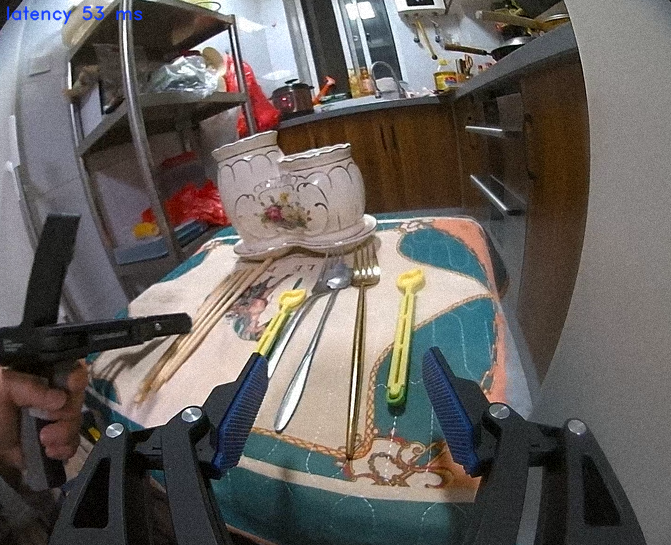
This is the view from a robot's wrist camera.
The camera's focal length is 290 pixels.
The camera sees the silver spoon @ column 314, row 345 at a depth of 7.7 inches.
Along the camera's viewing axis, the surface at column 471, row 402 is 3.0 inches out.
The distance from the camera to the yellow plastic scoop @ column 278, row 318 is 8.9 inches.
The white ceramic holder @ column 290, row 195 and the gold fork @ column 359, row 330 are 6.5 inches apart.
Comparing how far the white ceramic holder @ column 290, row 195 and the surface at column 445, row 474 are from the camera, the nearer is the surface at column 445, row 474.
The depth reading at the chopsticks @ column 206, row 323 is 9.8 inches.
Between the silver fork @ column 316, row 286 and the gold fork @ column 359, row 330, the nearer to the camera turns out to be the gold fork.
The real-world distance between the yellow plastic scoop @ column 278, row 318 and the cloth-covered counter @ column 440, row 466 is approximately 6.4 inches.
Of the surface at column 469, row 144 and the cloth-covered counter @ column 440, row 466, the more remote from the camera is the surface at column 469, row 144.
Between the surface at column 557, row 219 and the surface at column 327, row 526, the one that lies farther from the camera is the surface at column 557, row 219.
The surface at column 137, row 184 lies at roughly 33.3 inches from the camera.
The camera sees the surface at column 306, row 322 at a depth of 8.7 inches.
